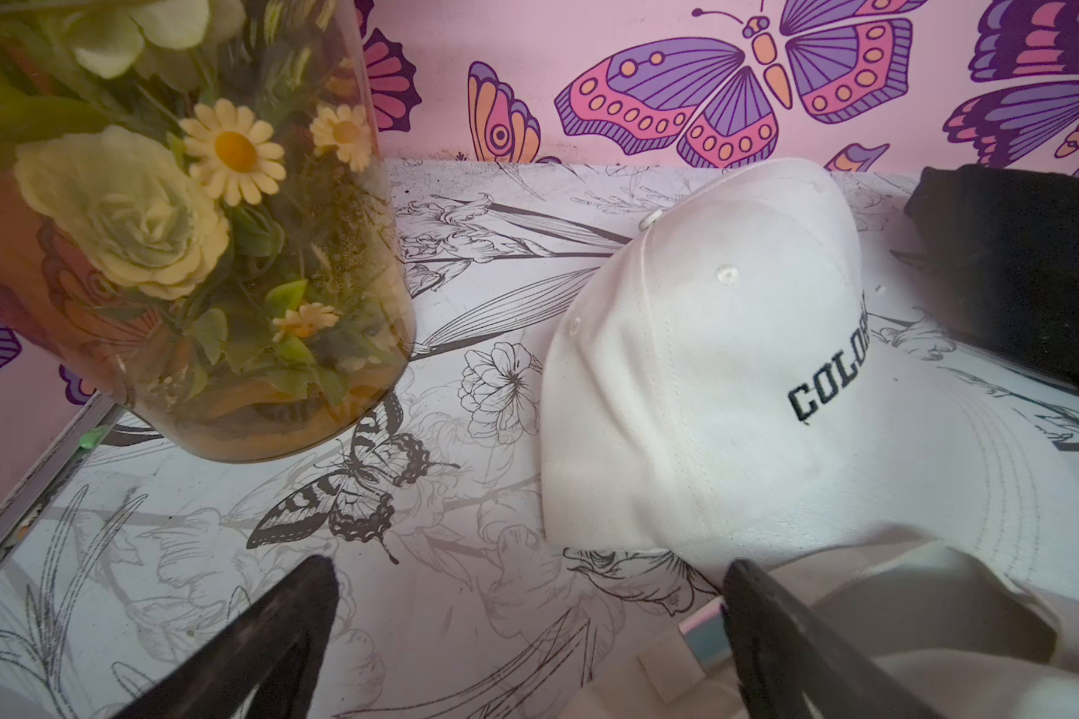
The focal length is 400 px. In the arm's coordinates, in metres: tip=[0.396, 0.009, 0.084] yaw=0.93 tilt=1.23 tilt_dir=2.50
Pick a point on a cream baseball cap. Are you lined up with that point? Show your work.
Cream baseball cap: pixel (744, 430)
Where the gripper would land, going straight down: (531, 646)
Error right in the picture ≈ 0.080 m
Error up in the picture ≈ 0.056 m
Picture right, in the arm's axes = (cos(yaw), sin(yaw)) = (cos(0.93), sin(0.93)) = (0.598, 0.802)
Picture up, in the arm's axes = (-sin(yaw), cos(yaw)) = (-0.802, 0.598)
Move = error right × picture right + error up × picture up = 0.080 × (0.598, 0.802) + 0.056 × (-0.802, 0.598) = (0.003, 0.098) m
New position = tip + move = (0.396, 0.009) + (0.003, 0.098) = (0.399, 0.107) m
Length of the move = √(0.003² + 0.098²) = 0.098 m
Lined up (within 0.02 m)? 0.098 ≥ 0.02, so no
